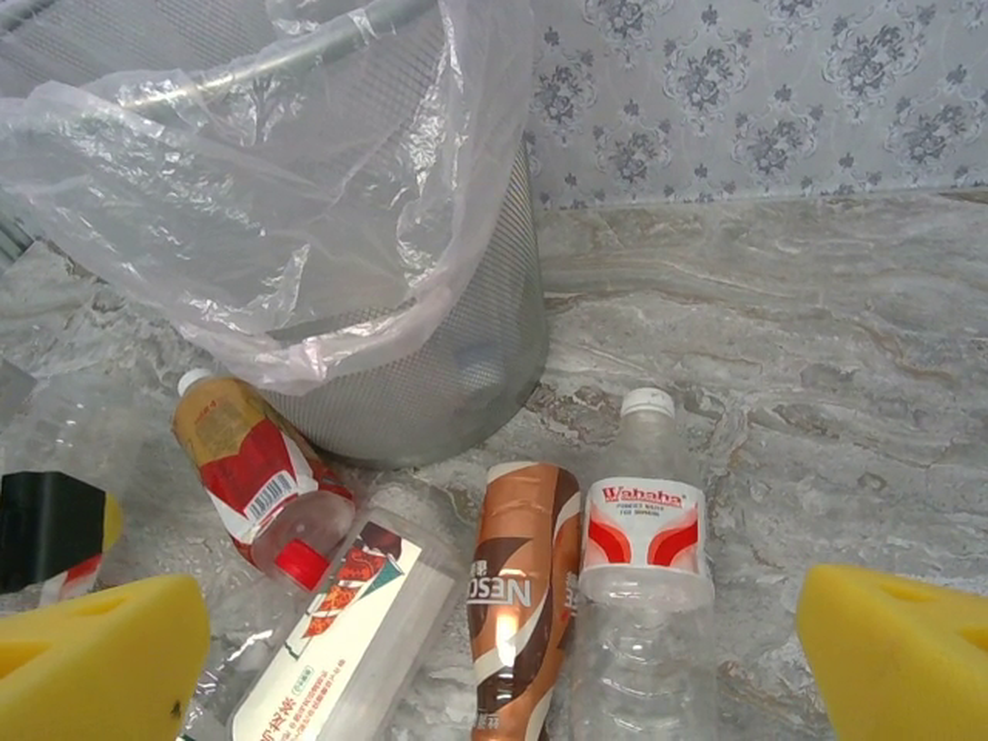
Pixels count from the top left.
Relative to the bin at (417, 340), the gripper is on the right.
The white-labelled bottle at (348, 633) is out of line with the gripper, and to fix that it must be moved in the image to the right.
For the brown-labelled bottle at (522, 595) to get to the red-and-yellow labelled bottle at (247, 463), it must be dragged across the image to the left.
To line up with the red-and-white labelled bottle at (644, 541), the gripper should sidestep right.
